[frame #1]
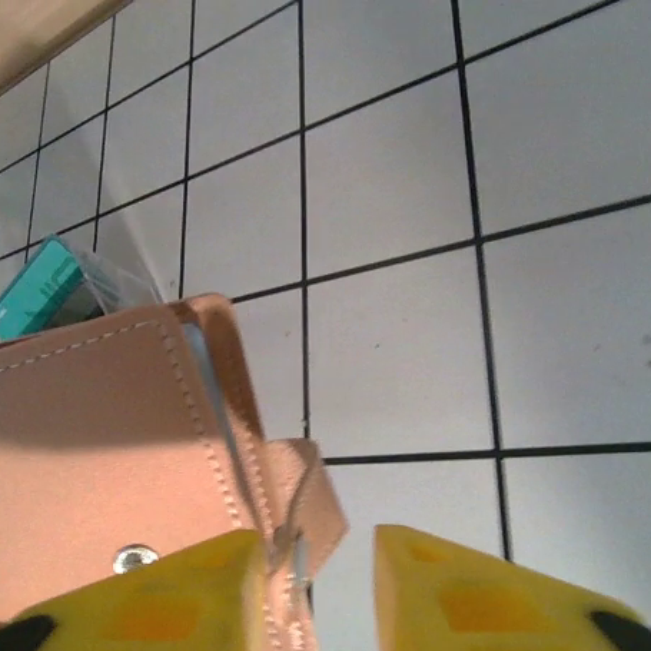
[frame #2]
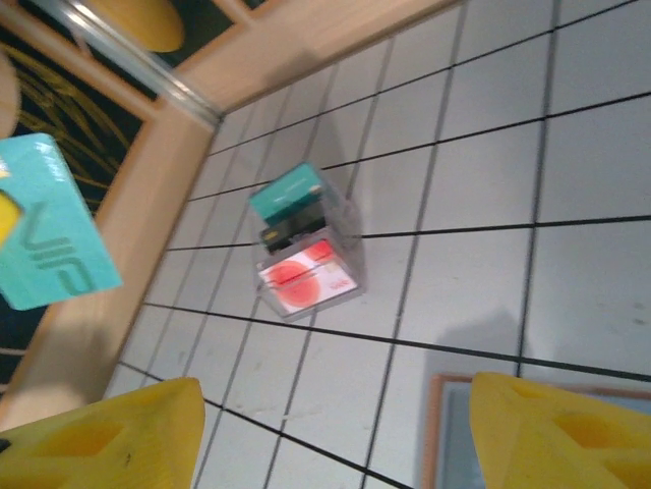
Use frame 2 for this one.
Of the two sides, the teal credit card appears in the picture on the left.
